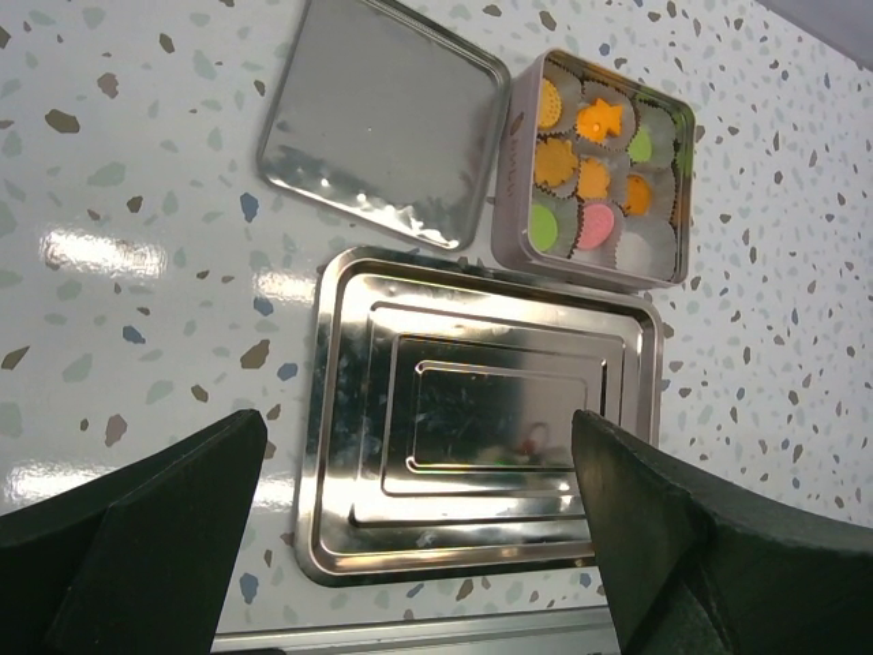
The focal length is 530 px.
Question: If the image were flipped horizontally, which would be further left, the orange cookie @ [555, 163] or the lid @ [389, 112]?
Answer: the orange cookie

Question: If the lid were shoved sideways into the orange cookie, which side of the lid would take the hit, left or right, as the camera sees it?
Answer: right

